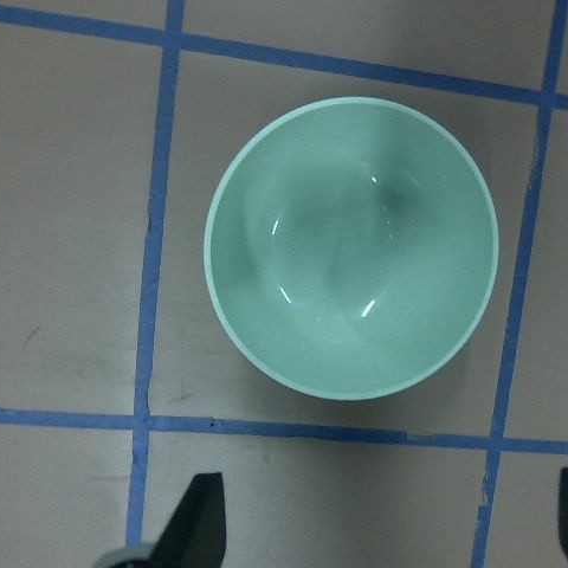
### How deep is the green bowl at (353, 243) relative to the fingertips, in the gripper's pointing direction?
~7.7 in

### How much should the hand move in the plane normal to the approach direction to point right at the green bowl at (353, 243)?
0.3 in to the left, 2.5 in up

